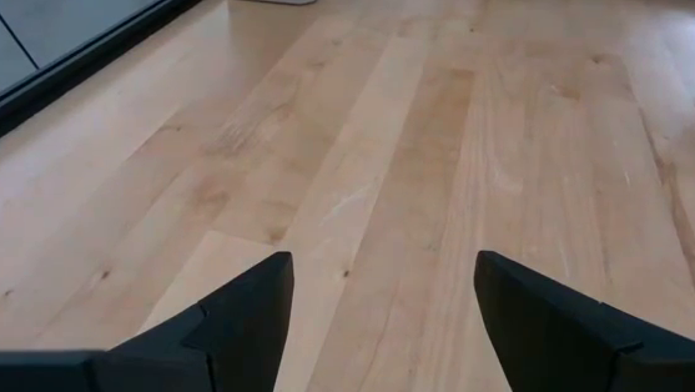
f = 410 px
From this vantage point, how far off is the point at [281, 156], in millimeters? Depth: 303 millimeters.
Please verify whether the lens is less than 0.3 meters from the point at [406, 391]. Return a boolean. true
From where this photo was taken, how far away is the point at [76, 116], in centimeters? Depth: 34.0 centimeters.
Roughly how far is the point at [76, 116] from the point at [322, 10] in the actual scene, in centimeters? Around 29.8 centimeters.
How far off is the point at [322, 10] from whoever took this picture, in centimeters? Roughly 49.5 centimeters from the viewpoint.
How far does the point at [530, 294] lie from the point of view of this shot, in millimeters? It's roughly 79 millimeters from the lens.
